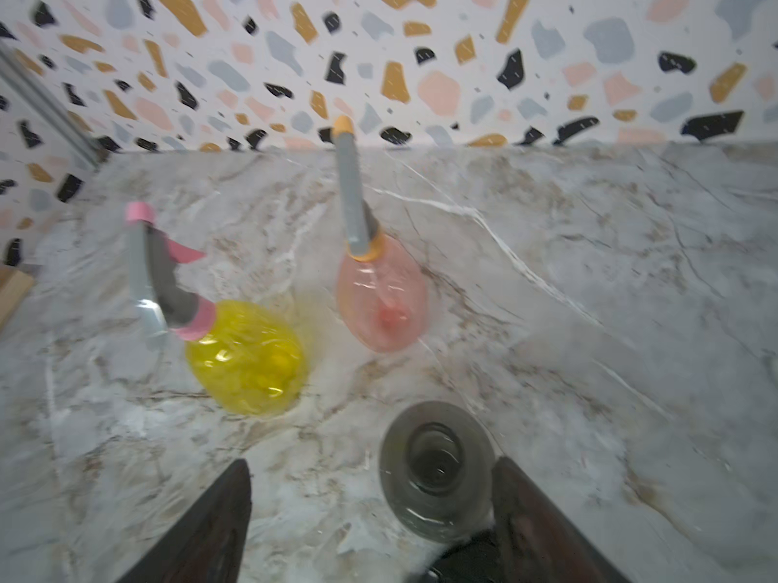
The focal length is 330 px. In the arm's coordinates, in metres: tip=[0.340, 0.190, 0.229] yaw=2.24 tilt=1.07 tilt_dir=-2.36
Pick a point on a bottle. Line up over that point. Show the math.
Bottle: at (243, 353)
Going straight down, the gripper lands at: (424, 510)
Gap right in the picture ~ -0.131 m
Gap up in the picture ~ 0.096 m
Picture right, in the arm's axes = (cos(yaw), sin(yaw)) = (cos(2.24), sin(2.24)) = (-0.620, 0.784)
Picture up, in the arm's axes = (-sin(yaw), cos(yaw)) = (-0.784, -0.620)
Move = gap right * picture right + gap up * picture up = -0.131 * (-0.620, 0.784) + 0.096 * (-0.784, -0.620) = (0.006, -0.162) m
Target = tip + move = (0.340, 0.190) + (0.006, -0.162) = (0.346, 0.028) m
Length of the move = sqrt(0.006**2 + (-0.162)**2) = 0.162 m
Lined up before the move (within 0.02 m)? 0.162 >= 0.02, so no
